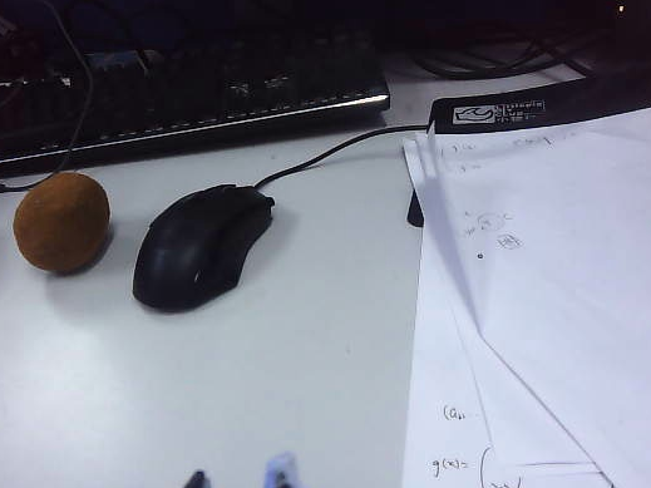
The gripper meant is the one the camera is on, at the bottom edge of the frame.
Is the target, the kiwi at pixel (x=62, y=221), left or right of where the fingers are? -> left
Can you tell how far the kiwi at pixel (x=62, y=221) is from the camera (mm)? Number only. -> 355
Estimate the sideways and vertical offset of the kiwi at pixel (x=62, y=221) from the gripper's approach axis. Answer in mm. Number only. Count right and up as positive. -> -139, -85
